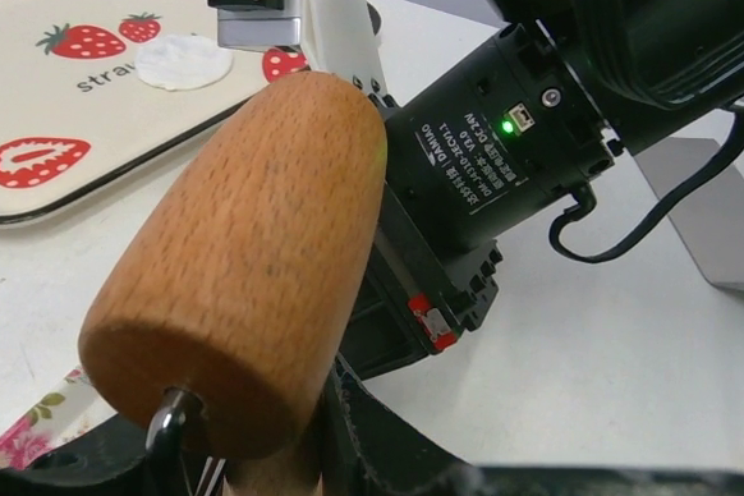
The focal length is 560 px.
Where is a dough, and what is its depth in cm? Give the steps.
Position in the image: (184, 63)
Opposite edges: (134, 62), (232, 62)
Span in pixels = 232 - 134 = 98 px
Physical span ≈ 7.1 cm
Distance from the camera = focal length * physical span / span in pixels = 560 * 7.1 / 98 = 40.6 cm
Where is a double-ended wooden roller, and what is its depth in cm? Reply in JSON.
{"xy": [221, 310], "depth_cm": 6.6}
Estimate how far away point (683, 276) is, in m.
0.320
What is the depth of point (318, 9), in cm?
19.0
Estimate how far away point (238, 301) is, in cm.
6.7
